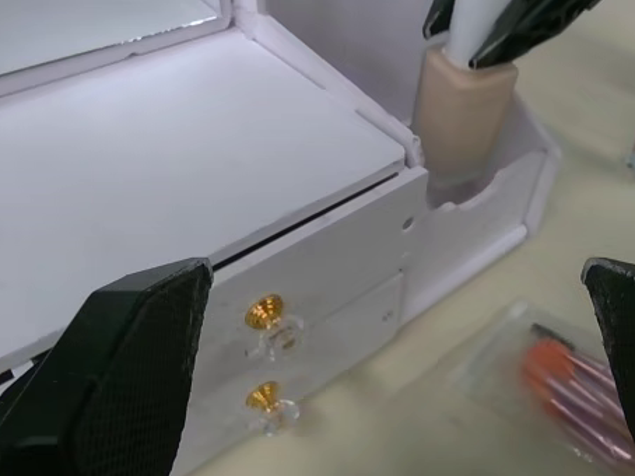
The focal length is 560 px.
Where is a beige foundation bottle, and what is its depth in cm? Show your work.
Position in the image: (462, 101)
Edges: (426, 57), (516, 75)
Size in the image = sqrt((516 - 426)^2 + (75 - 57)^2) = 92 px
Actual size: about 4.2 cm
Depth = focal length * actual size / size in the image = 560 * 4.2 / 92 = 25.6 cm
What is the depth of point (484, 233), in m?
0.298
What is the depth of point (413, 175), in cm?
20.6
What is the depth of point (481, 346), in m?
0.283
